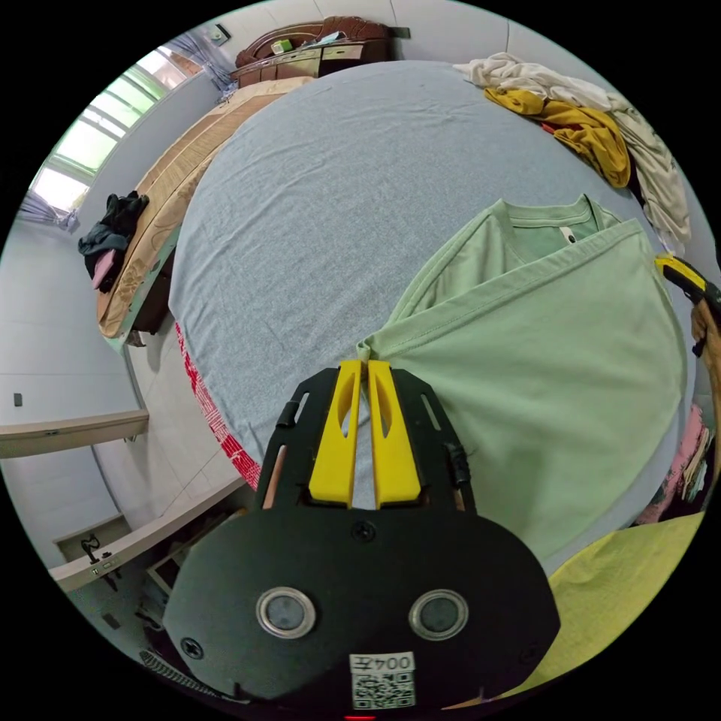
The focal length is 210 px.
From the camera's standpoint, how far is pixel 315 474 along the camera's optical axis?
6.5 centimetres

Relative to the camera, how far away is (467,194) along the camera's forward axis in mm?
176

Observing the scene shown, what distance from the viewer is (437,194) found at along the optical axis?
181 millimetres

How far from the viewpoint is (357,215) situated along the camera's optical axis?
0.194 metres

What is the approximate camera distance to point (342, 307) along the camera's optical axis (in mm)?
196

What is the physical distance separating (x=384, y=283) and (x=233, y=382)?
0.196 metres

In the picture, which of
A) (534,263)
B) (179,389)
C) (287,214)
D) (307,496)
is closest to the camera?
(307,496)

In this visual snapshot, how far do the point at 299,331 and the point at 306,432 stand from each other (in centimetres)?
14.5

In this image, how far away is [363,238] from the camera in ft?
0.633

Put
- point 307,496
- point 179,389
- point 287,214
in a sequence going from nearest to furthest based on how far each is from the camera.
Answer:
1. point 307,496
2. point 287,214
3. point 179,389

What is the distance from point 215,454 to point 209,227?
155.6 cm

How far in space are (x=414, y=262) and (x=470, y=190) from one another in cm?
13.0

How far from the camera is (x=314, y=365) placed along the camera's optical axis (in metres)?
0.200

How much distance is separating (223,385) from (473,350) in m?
0.273

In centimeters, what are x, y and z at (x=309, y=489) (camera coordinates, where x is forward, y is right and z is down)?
(6.1, -1.8, 4.0)

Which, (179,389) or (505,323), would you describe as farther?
(179,389)

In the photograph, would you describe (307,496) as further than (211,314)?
No

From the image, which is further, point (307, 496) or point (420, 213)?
point (420, 213)

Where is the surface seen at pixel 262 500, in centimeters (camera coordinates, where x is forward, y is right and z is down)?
(5.7, -3.3, 4.4)

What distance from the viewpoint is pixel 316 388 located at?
3.92 inches

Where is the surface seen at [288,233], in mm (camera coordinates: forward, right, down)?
(208, -87, -155)

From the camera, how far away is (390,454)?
73 mm

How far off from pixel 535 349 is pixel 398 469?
19.6 cm
